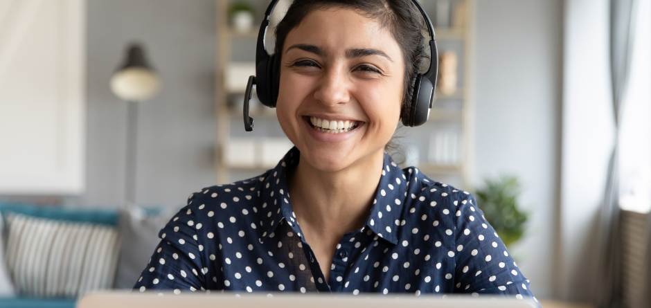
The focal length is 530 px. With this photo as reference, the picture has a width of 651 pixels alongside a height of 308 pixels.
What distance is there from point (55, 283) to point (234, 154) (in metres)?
1.94

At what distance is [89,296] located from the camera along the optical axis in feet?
1.51

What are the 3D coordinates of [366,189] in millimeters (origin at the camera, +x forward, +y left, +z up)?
(1084, -84, -73)

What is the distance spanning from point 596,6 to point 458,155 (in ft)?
4.97

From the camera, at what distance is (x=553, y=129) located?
4.30m

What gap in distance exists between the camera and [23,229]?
2.63m

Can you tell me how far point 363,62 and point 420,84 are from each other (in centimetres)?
17

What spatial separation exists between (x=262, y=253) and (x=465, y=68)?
3607 mm

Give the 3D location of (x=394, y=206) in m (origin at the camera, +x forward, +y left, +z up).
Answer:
(1.07, -0.14, -0.11)

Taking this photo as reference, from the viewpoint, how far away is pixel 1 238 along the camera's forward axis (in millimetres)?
2666

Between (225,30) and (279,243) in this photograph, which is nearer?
(279,243)

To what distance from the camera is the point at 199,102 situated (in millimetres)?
4484

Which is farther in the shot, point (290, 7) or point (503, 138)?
point (503, 138)

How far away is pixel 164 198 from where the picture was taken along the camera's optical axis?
177 inches

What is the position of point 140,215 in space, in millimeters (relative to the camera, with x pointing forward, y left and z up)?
(2639, 914, -304)

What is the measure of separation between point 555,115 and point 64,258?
3.64 meters

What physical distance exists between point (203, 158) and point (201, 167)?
0.08 meters

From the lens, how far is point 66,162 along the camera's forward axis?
4473 mm

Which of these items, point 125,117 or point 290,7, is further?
point 125,117

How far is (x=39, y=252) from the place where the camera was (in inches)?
101

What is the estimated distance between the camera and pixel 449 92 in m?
4.21
